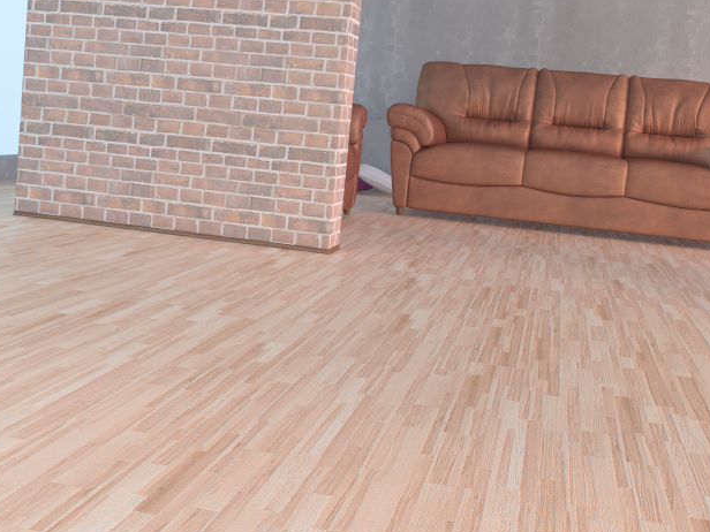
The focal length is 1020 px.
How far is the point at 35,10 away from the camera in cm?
425

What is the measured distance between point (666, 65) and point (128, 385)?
6081 millimetres

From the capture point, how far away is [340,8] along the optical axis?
13.1ft

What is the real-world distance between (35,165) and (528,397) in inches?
111

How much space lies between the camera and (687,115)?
247 inches

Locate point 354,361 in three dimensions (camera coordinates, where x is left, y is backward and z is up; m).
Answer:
(0.00, -2.42, -0.22)

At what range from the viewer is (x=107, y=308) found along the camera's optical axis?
8.90 ft

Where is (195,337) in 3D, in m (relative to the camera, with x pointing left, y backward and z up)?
(0.39, -2.48, -0.17)

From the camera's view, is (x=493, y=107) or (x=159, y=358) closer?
(x=159, y=358)

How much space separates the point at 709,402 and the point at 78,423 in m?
1.42

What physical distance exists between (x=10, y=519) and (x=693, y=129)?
5654mm

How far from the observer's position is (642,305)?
3.63 m

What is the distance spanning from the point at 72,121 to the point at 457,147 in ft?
7.91

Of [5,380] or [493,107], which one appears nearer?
[5,380]

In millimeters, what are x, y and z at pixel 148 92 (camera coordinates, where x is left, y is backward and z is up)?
(862, -4192, 723)

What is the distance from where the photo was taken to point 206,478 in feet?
5.20

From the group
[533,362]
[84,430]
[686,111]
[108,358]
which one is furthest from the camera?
[686,111]

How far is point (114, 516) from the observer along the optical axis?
1.41 metres

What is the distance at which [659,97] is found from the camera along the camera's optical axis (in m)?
6.33

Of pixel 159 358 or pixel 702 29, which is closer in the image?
pixel 159 358

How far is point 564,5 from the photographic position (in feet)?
24.0

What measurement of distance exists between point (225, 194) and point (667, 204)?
106 inches

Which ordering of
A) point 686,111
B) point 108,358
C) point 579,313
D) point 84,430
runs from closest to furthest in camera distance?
1. point 84,430
2. point 108,358
3. point 579,313
4. point 686,111
